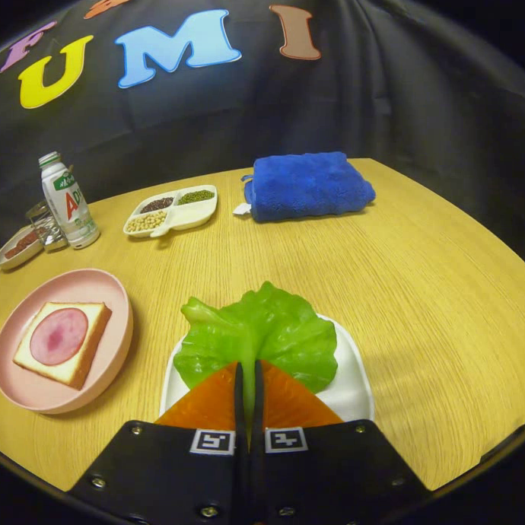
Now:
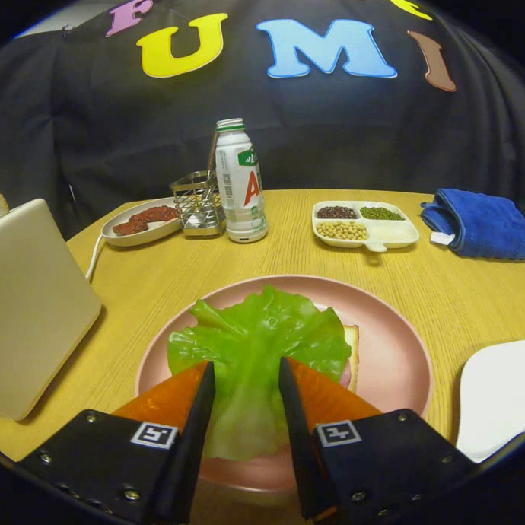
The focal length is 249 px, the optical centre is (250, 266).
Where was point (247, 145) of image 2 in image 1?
[61, 172]
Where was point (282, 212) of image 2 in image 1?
[121, 213]
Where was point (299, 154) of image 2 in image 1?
[149, 153]
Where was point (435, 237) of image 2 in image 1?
[238, 209]
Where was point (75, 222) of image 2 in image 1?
out of view
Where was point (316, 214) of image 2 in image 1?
[139, 210]
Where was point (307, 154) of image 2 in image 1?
[155, 152]
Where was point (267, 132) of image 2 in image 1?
[120, 140]
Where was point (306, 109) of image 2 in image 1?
[150, 111]
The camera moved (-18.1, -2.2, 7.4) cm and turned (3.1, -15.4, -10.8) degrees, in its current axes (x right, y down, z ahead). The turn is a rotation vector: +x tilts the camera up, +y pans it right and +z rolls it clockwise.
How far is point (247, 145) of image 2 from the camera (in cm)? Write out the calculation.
Same point in image 1: (61, 172)
Lens distortion: too large to triangulate
Depth by eye ≈ 29.8 cm
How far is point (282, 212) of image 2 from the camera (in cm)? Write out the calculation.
Same point in image 1: (121, 213)
Lens distortion: too large to triangulate
Depth by eye ≈ 47.0 cm
